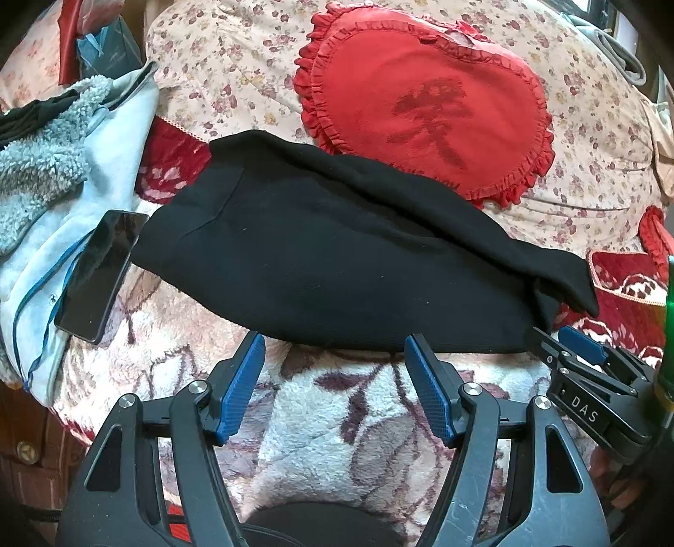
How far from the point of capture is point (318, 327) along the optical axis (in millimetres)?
174

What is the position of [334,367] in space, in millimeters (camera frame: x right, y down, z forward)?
(0, 65, 174)

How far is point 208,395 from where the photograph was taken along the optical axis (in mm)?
72

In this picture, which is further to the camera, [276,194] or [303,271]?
[276,194]

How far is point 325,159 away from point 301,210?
72 millimetres

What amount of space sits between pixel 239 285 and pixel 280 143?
19.0cm

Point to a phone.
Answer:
[101,273]

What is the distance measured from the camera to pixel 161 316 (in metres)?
0.181

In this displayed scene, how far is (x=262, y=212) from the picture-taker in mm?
244

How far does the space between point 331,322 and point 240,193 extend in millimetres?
181

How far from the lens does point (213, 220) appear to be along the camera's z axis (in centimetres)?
22.0

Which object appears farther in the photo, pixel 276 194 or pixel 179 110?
pixel 179 110

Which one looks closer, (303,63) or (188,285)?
(188,285)

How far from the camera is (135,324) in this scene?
6.76 inches

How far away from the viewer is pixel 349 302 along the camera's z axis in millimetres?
189

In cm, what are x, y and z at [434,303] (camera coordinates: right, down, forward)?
(8.5, 2.4, 20.6)

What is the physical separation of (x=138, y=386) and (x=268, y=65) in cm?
53.1

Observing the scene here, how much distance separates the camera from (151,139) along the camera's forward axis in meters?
0.284

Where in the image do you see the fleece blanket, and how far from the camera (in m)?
[337,420], 0.154 m
